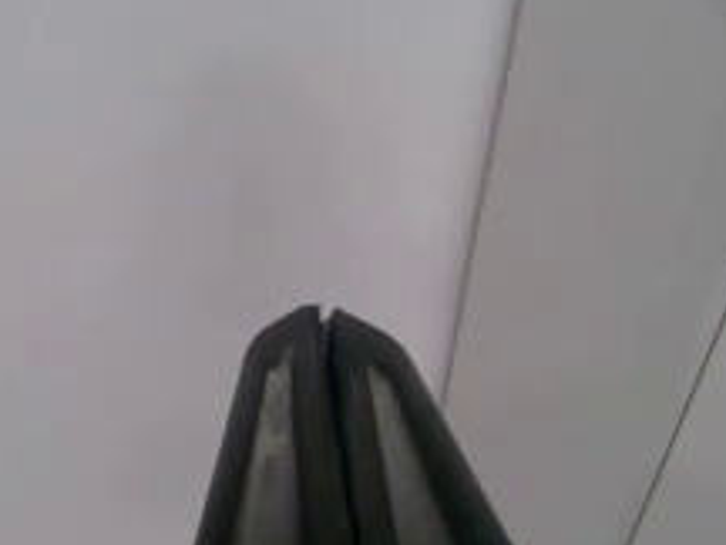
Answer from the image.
<question>Camera-to-spot at pixel <539, 391> range? In cm, please.</question>
<answer>62.9 cm.</answer>
<question>Quick one: depth of the spot at pixel <257, 55>? In cm, please.</question>
<answer>66.7 cm.</answer>
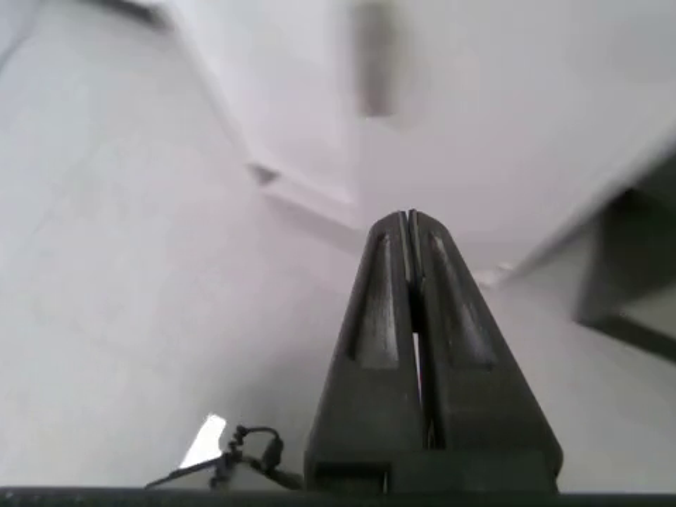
<question>Camera-to-spot at pixel <165, 400> range? In cm, please.</question>
<answer>99.4 cm.</answer>
<question>Quick one: depth of the spot at pixel <111, 271>? In cm, please.</question>
<answer>107.7 cm.</answer>
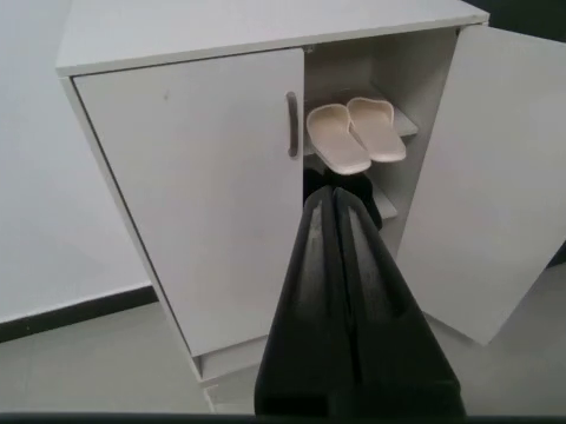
<question>Camera-to-spot at pixel <140, 90> range? In cm, please.</question>
<answer>43.2 cm.</answer>
<question>Quick one: depth of the spot at pixel <199, 94>? In cm, please.</question>
<answer>45.5 cm.</answer>
